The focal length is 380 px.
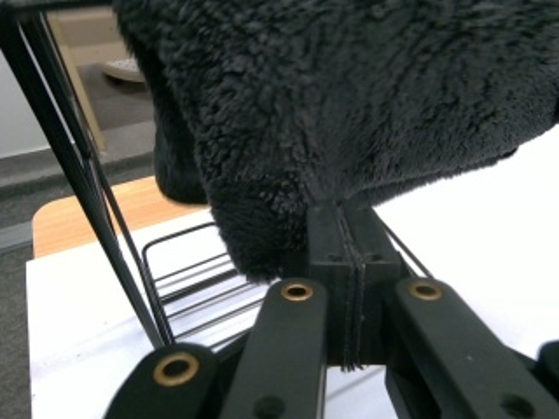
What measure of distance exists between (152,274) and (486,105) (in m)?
0.296

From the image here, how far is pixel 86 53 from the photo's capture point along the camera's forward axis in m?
1.179

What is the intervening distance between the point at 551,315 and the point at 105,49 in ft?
4.315

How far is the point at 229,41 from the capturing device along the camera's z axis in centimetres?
8.6

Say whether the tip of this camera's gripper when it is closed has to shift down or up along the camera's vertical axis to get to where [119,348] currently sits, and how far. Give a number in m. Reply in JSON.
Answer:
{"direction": "down", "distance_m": 0.099}

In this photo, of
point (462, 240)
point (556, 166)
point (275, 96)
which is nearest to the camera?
point (275, 96)

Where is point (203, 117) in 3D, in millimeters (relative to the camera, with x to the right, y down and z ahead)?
(-19, -23, 94)

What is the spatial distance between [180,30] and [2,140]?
4.601 feet

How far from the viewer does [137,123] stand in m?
1.520

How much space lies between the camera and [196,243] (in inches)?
14.32

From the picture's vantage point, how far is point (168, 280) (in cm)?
33.4

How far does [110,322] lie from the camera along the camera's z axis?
305 mm

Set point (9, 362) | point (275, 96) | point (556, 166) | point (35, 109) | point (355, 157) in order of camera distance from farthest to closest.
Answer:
1. point (9, 362)
2. point (556, 166)
3. point (355, 157)
4. point (275, 96)
5. point (35, 109)

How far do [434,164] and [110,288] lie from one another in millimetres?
291

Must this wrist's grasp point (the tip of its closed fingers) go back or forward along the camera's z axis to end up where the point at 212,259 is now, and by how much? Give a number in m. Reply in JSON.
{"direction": "forward", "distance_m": 0.239}

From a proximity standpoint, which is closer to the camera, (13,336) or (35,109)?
(35,109)

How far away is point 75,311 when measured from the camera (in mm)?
310

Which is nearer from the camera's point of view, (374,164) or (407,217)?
(374,164)

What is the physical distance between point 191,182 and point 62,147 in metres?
0.035

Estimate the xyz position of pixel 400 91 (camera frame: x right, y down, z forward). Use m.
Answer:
(0.035, -0.034, 0.106)

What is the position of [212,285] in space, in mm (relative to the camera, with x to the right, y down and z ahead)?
(-58, 66, 332)

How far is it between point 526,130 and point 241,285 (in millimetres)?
256

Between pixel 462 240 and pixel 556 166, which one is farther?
pixel 556 166

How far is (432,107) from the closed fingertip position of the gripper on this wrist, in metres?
0.049

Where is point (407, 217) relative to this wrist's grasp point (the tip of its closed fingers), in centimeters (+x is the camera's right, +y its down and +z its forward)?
(12.2, 0.2, 28.8)

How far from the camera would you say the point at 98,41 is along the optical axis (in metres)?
1.175

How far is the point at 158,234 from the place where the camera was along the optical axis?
0.370m
